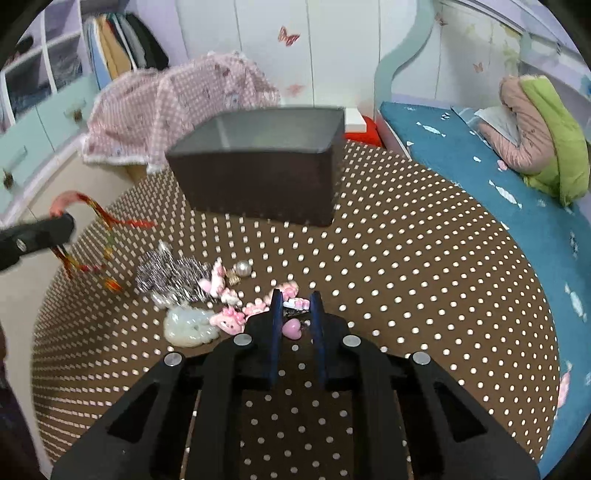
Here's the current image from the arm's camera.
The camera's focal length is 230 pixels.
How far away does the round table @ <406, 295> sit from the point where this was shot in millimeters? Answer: 134 millimeters.
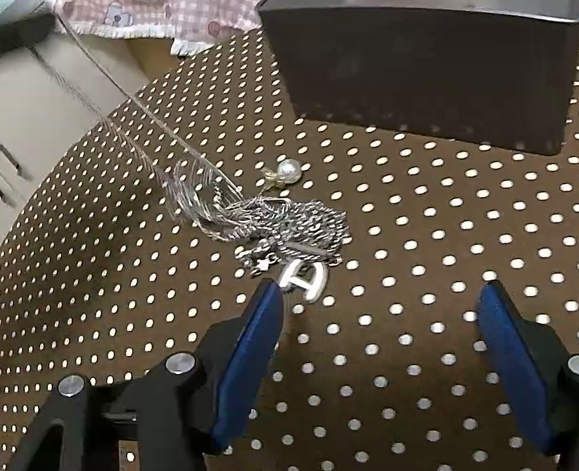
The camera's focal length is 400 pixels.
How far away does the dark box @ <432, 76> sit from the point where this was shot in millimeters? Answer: 145 millimeters.
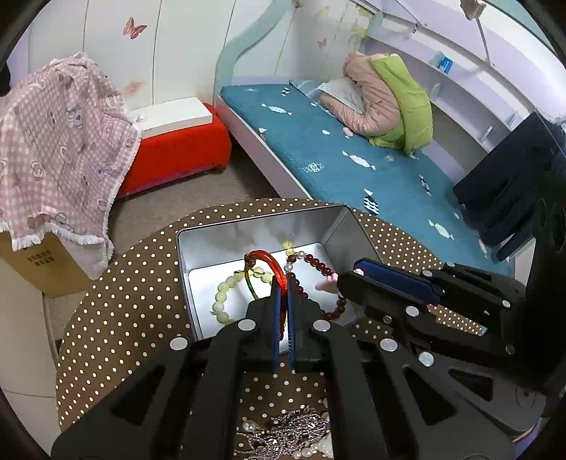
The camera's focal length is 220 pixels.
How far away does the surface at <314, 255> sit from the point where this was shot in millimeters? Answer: 225 millimeters.
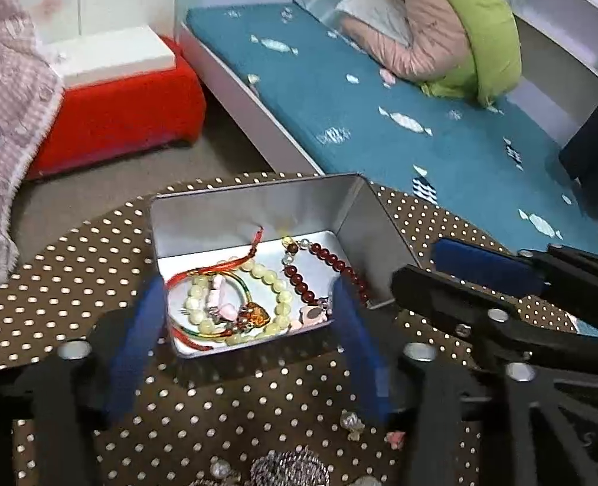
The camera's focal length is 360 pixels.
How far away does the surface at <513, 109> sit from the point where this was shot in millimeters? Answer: 1322 millimeters.
